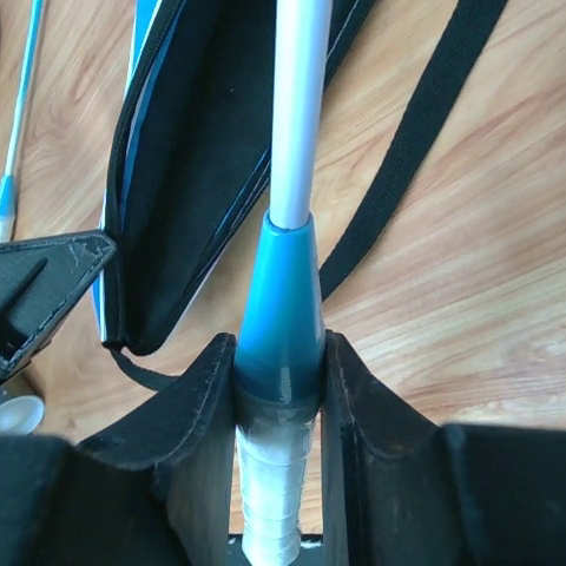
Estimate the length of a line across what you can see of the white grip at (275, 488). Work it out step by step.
True size ≈ 1.7 cm
Edges: (241, 485), (302, 492)
Size in pixels = √((302 - 241)² + (492 - 485)²) = 61 px
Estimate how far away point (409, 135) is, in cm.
22.2
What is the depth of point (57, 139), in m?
0.44
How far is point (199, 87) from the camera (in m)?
0.26
